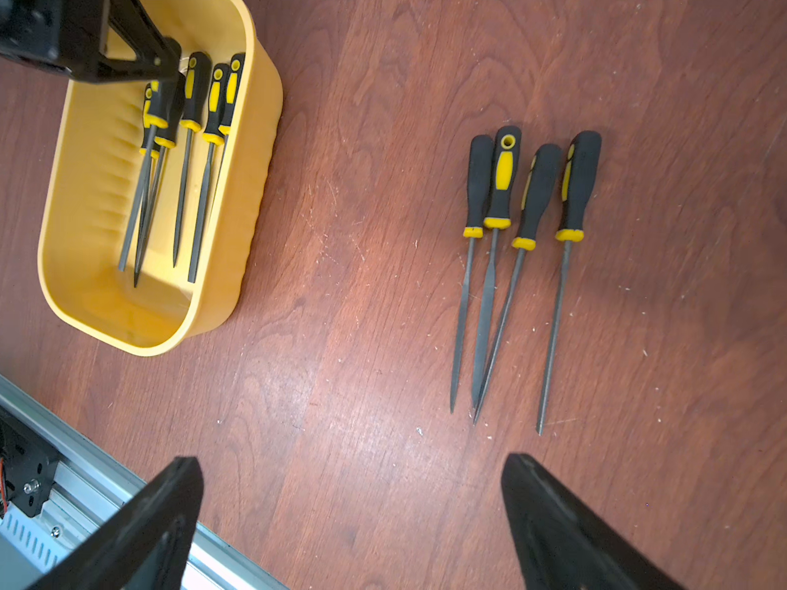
Q: Am I, at my fingertips, closer than 6 inches to the shallow yellow plastic storage box @ column 142, row 319?
A: no
